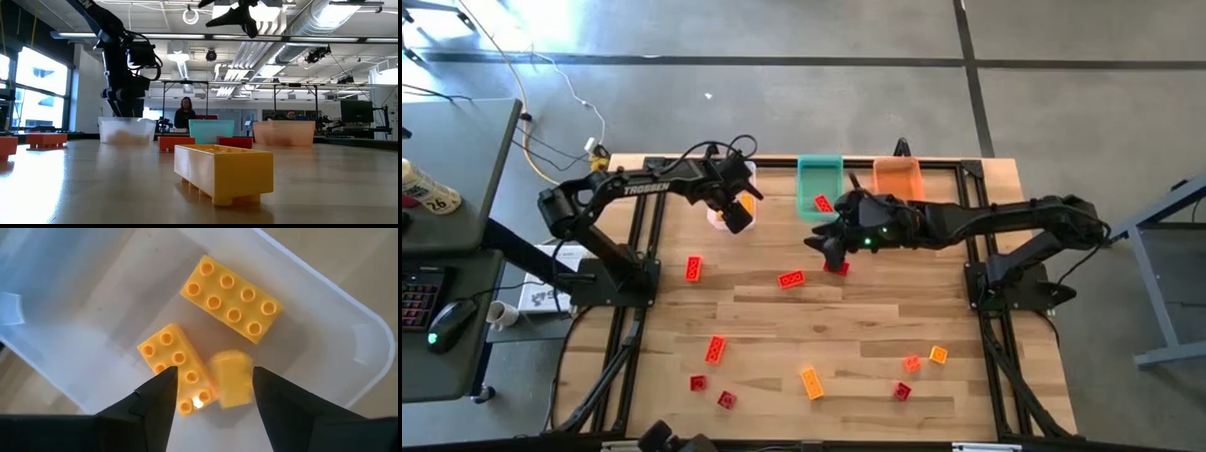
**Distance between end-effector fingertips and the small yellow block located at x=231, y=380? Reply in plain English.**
Close to 1.7 cm.

